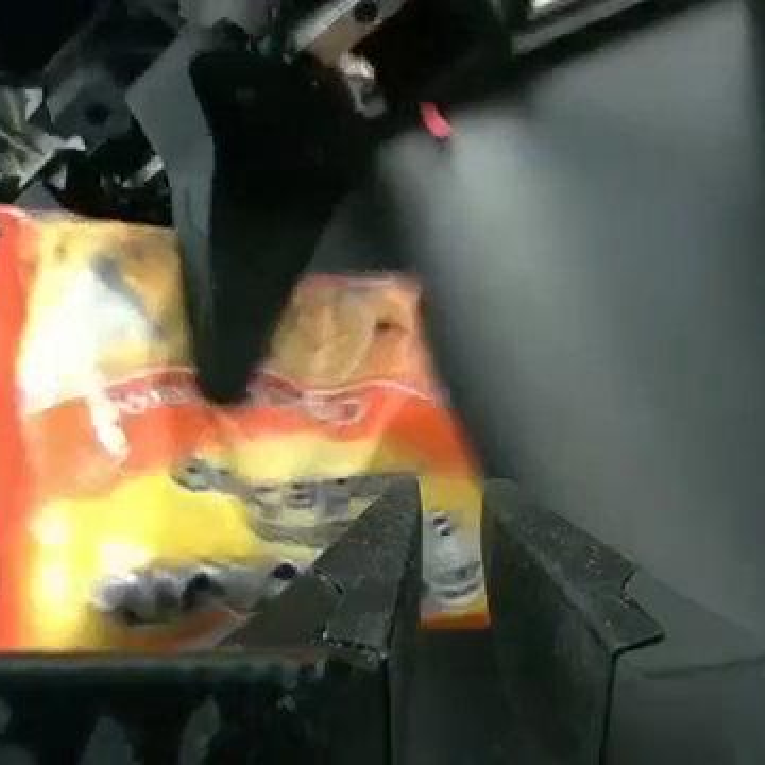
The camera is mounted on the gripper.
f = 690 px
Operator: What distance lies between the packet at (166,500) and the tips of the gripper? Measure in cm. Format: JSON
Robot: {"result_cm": 6.0}
